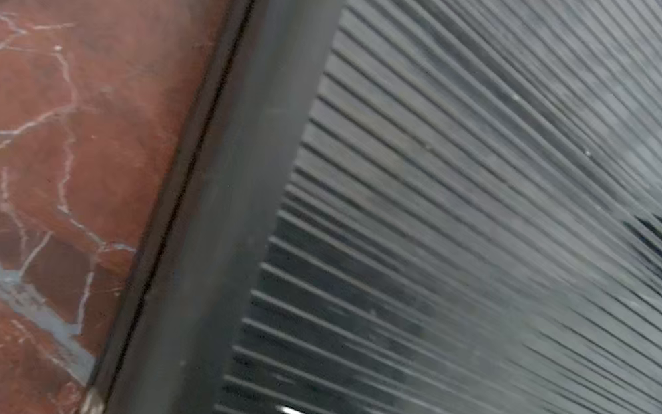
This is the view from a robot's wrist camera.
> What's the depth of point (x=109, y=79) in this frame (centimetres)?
13.0
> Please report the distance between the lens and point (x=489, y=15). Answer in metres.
0.136
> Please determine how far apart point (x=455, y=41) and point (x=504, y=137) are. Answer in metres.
0.027
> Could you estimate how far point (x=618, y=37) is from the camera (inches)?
6.7
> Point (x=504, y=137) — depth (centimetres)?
13.5
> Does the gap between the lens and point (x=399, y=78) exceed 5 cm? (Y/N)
Y.
